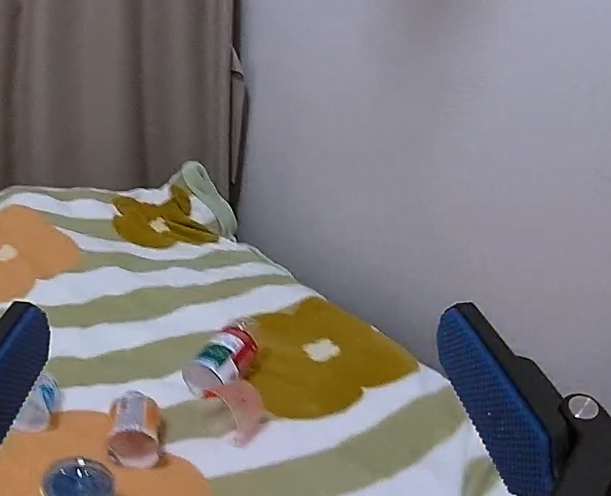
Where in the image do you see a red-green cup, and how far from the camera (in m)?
223,359, 0.555 m
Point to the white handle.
Can't see any white handle.
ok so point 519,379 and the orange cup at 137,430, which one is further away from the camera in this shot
The orange cup at 137,430.
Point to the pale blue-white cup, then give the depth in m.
41,404, 0.454 m
